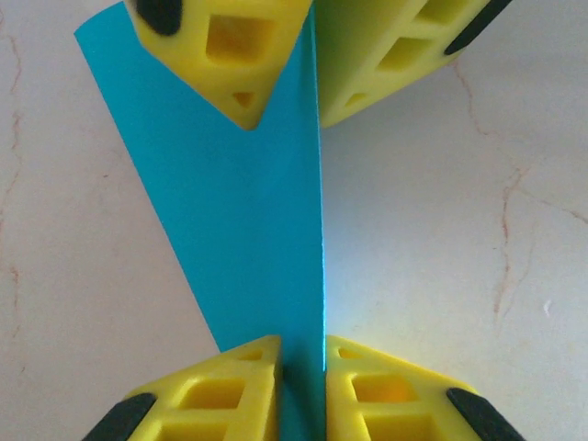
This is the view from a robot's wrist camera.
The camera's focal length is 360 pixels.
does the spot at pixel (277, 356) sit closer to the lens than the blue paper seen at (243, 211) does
yes
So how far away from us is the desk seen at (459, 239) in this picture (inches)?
4.1
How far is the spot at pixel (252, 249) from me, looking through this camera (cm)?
10.4
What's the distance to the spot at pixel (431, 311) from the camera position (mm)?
99
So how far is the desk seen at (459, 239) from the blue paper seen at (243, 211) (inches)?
2.5
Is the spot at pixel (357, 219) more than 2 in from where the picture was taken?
yes
